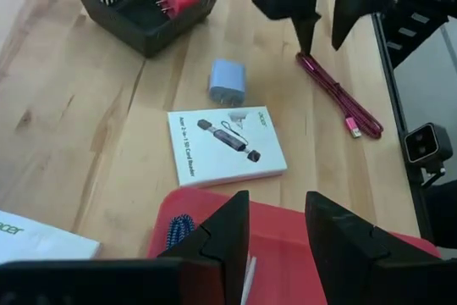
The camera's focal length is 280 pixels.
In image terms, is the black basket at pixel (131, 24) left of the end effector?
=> Yes
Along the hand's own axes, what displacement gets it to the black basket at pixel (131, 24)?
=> Left by 13.9 centimetres / up by 8.6 centimetres / forward by 21.7 centimetres
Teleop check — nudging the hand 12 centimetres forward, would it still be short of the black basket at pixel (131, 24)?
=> Yes
